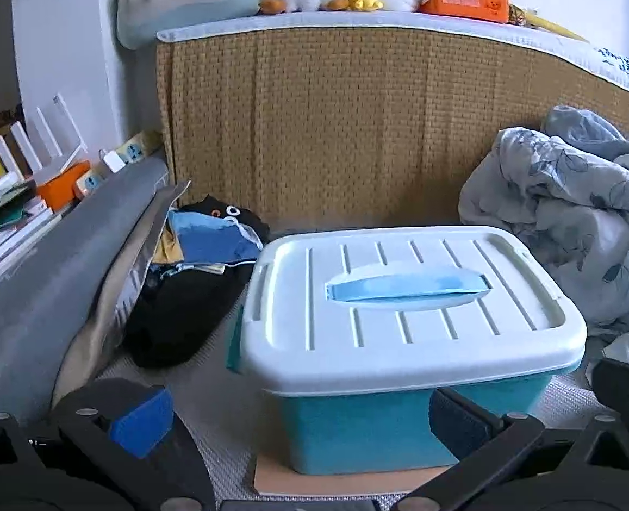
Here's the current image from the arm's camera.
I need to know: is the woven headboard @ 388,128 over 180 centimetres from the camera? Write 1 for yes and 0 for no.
0
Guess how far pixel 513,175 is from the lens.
roughly 61.6 centimetres
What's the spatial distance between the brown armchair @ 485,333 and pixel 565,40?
brown armchair not found
